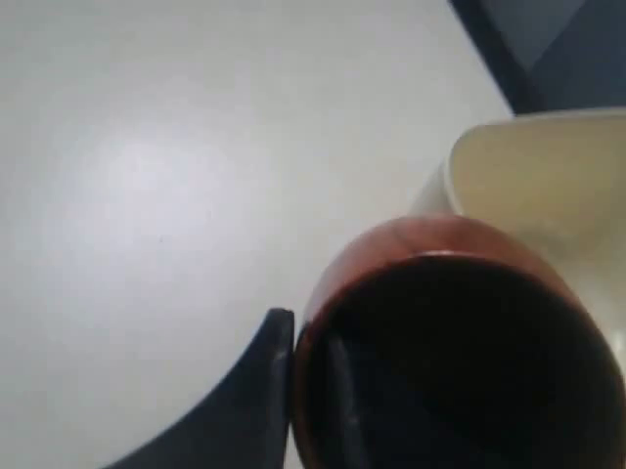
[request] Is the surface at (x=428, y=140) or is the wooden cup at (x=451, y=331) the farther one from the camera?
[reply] The surface at (x=428, y=140) is the more distant one.
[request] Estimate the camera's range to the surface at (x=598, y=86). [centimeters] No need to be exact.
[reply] About 77 cm.
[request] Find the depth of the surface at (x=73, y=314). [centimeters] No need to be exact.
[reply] Approximately 34 cm.
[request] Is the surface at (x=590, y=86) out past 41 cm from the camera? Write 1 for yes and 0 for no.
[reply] 1
